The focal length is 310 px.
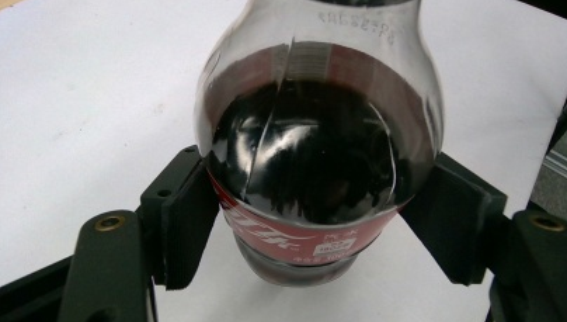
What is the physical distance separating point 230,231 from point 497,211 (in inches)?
6.40

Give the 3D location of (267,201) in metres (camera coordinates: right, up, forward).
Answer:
(-0.004, -0.009, 0.071)

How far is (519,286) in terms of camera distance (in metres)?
0.065

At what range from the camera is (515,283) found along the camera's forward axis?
0.216 feet

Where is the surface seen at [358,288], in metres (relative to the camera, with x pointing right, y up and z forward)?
(0.047, -0.081, 0.191)

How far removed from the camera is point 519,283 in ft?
0.210

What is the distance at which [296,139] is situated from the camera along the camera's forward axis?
6.9cm

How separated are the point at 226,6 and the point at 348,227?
12.75 inches

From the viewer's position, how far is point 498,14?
33.3 cm

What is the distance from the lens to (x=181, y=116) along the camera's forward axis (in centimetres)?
25.2

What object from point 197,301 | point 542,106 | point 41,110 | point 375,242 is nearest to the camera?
point 197,301

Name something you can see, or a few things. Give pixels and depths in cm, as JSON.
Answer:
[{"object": "cola bottle", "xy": [319, 145], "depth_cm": 6.9}]

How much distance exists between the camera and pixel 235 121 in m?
0.073

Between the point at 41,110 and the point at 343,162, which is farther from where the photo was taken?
the point at 41,110

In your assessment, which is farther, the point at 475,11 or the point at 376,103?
the point at 475,11

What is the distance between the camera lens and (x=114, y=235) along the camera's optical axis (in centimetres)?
6.5

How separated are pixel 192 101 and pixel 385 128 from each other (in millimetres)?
219

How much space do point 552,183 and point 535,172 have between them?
0.872 m
